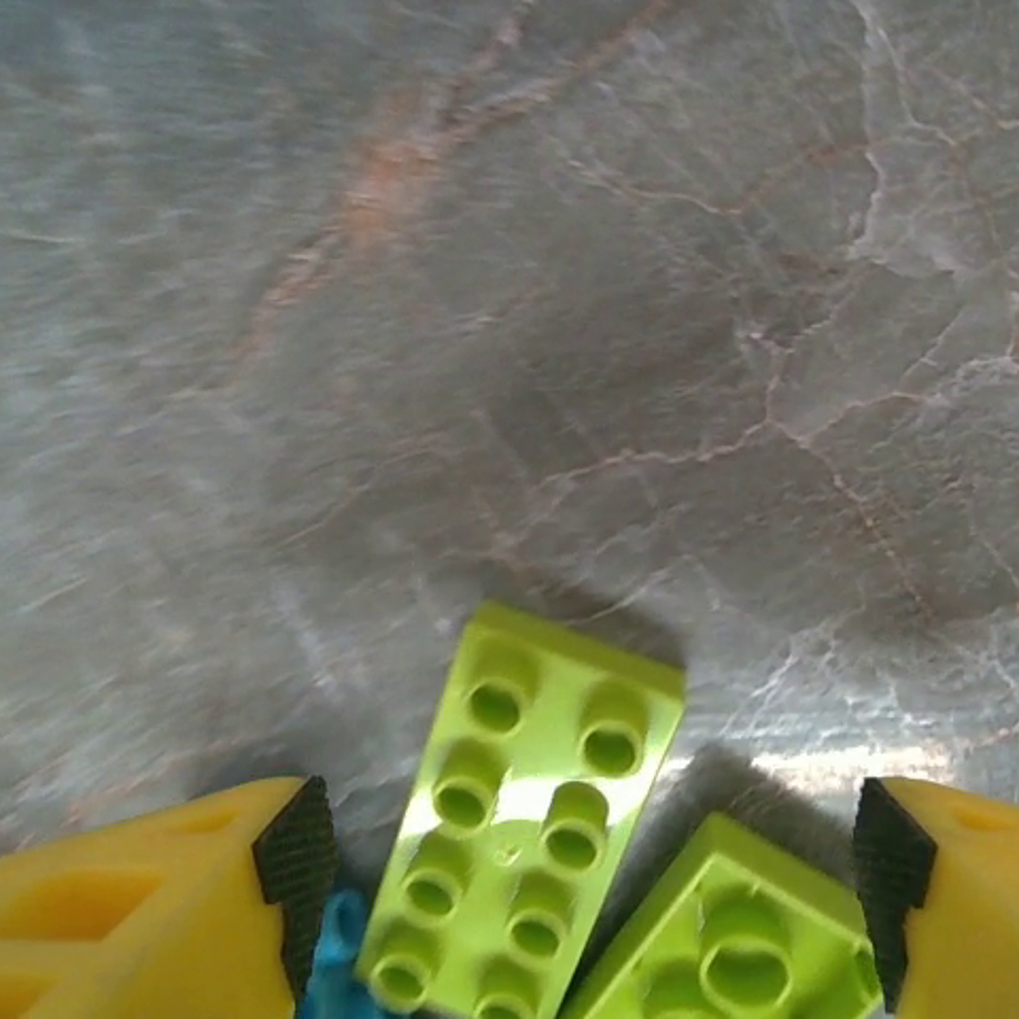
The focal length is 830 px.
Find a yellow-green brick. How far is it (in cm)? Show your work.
Location: (527, 818)
Edges: (411, 793), (618, 869)
Span in pixels = √((618 - 411)² + (869 - 793)²) = 221 px
True span ≈ 3.1 cm
Distance = focal length · true span / span in pixels = 830 · 3.1 / 221 = 11.6 cm
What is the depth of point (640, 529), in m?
0.115
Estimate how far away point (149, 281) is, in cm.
11.5
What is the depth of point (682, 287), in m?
0.107
